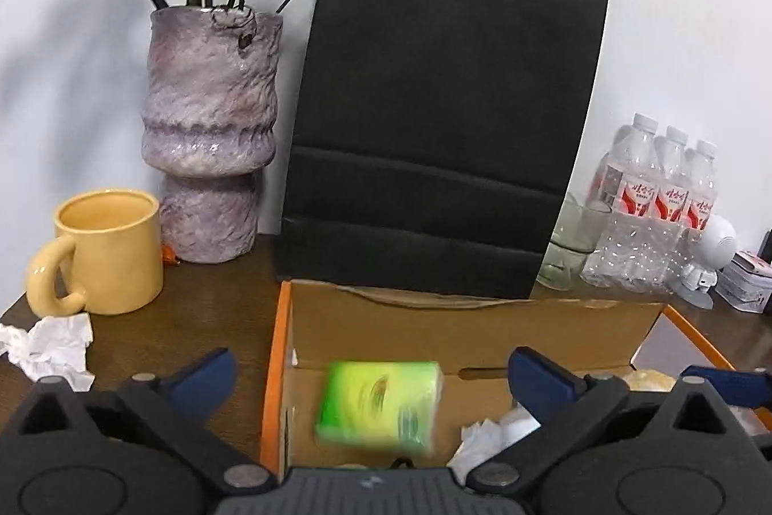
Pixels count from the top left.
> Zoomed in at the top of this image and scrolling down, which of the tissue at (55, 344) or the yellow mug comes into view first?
the yellow mug
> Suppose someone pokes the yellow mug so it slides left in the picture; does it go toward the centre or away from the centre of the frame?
away from the centre
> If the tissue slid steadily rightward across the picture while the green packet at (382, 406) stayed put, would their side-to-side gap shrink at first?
yes
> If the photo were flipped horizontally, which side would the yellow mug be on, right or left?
right
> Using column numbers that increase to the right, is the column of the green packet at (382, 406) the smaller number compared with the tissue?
no
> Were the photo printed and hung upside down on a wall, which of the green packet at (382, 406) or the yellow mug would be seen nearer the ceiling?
the green packet
